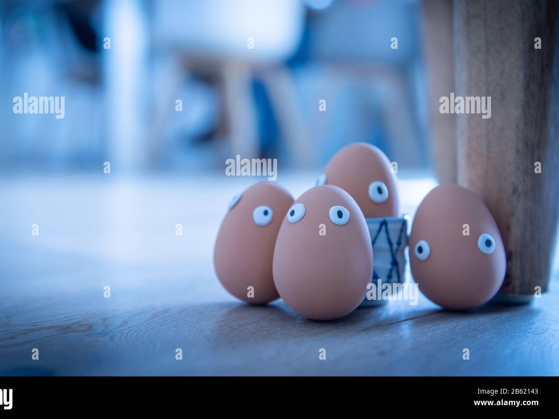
So how far away from us is the brown egg located at column 323, row 255 in this picture? About 36.4 cm.
Can you tell how far the blue and white patterned container located at column 388, row 251 is from the camera? About 38.3 cm.
Estimate the real-world distance between the brown egg located at column 323, row 255 and the blue and white patterned container located at column 388, row 251. About 3.6 cm.
What is the Euclidean distance between the surface at column 480, row 202 and the surface at column 307, row 269? About 8.5 cm.
What's the camera's distance to the surface at column 480, row 202? About 38.2 cm.
Say whether the surface at column 474, row 17 is located less than 25 cm from the camera that shot this. Answer yes or no. No.
Work out how far the surface at column 341, row 170 is from the camera's viewpoint. About 39.5 cm.
